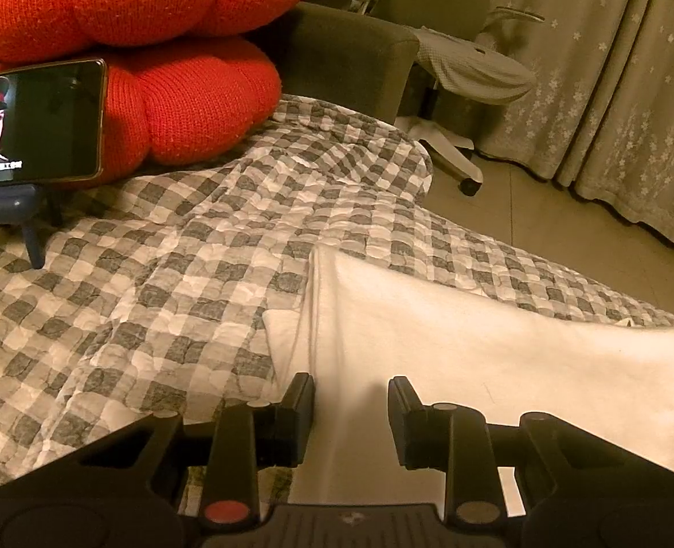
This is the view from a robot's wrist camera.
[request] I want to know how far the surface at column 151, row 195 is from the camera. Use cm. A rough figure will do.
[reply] It's roughly 32 centimeters from the lens.
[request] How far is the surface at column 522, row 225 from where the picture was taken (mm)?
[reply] The depth is 1363 millimeters.
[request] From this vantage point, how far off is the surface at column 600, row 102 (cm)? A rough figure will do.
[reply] The surface at column 600, row 102 sits about 141 centimeters away.
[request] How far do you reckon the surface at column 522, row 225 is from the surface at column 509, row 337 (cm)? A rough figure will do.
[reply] About 126 centimeters, straight-line.
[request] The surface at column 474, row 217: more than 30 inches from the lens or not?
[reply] yes
